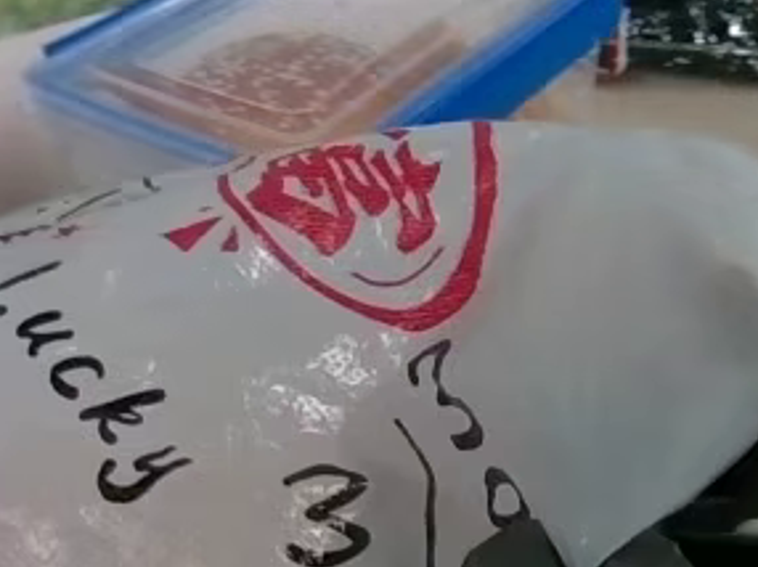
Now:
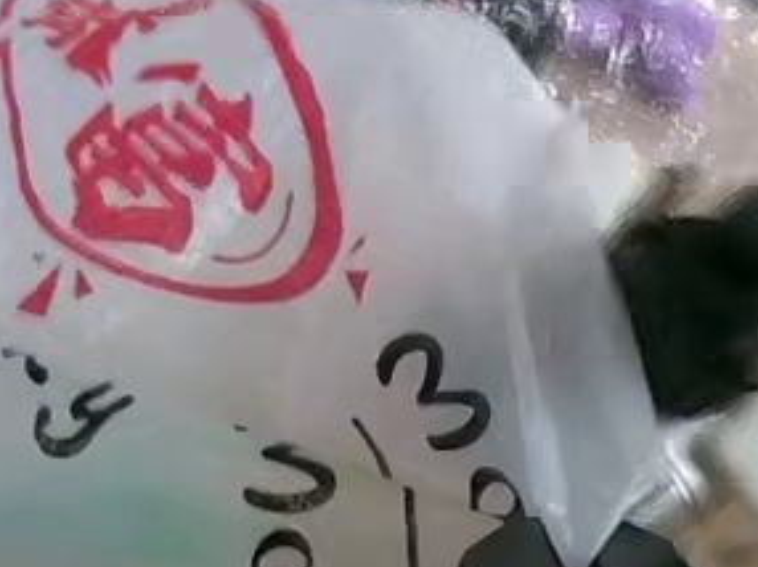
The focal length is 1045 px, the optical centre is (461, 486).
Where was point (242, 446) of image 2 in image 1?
moved
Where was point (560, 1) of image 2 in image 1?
out of view
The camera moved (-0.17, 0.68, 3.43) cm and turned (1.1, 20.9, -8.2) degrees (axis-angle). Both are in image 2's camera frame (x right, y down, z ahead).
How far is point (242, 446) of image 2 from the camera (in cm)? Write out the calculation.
Match in image 1: it moved, so can't triangulate
Depth by eye ≈ 11.9 cm
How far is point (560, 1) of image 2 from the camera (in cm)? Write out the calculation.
Match in image 1: out of view, so can't triangulate
Depth by eye ≈ 44.7 cm
